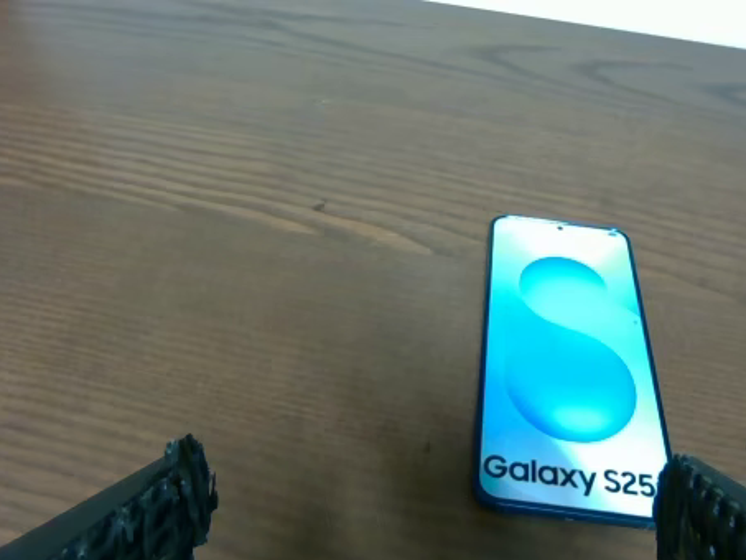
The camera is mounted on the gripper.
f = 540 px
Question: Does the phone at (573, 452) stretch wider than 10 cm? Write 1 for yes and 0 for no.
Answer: 0

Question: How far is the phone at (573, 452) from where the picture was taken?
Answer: 20.0 cm.

